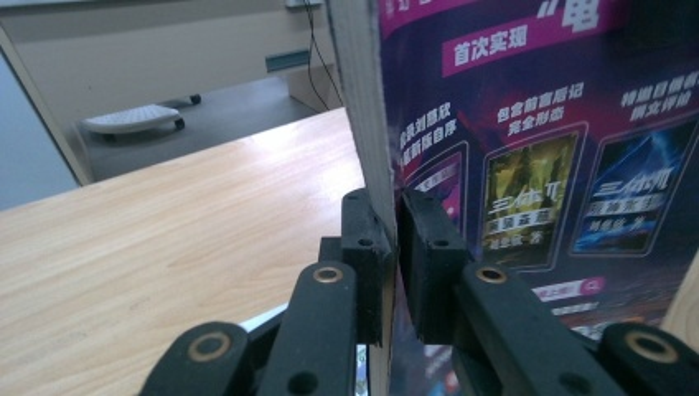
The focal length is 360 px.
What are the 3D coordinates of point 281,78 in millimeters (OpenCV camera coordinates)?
(-466, -810, 2415)

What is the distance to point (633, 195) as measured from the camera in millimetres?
157

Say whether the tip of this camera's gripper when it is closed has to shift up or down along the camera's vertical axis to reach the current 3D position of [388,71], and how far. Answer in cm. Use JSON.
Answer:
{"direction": "up", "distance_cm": 4.0}

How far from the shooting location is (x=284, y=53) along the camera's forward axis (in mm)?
1486

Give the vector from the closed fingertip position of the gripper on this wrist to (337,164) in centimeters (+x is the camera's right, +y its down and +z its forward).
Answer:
(-2.5, -4.7, 30.7)

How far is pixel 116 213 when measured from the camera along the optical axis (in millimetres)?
350

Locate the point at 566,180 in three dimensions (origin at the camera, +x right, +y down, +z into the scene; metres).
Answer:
(0.090, -0.007, 0.148)

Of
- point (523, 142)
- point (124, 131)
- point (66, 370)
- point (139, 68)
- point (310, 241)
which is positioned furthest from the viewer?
point (124, 131)

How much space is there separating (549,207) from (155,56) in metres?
1.42

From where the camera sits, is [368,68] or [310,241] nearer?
[368,68]

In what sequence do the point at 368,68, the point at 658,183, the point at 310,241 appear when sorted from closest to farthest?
the point at 368,68
the point at 658,183
the point at 310,241

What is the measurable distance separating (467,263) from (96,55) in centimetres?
144.2

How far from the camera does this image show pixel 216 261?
296mm

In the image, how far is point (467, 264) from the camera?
0.07 meters

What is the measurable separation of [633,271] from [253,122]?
73.07 inches

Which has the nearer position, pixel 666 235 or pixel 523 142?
pixel 523 142

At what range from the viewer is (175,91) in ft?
4.37

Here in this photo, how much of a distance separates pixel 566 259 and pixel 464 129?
10.1 centimetres

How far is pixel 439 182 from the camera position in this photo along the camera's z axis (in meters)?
0.13

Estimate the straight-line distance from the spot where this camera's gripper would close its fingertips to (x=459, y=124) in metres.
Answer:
0.04

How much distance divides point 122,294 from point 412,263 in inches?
10.61

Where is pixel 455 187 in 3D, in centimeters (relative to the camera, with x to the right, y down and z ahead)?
(4.0, -0.4, 13.5)

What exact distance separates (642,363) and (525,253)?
0.408 ft

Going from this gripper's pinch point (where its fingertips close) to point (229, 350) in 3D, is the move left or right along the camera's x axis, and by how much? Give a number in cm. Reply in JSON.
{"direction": "left", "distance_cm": 2.8}

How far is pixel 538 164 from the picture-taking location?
0.14m

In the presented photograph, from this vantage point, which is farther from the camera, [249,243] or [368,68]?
[249,243]

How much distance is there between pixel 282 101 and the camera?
82.55 inches
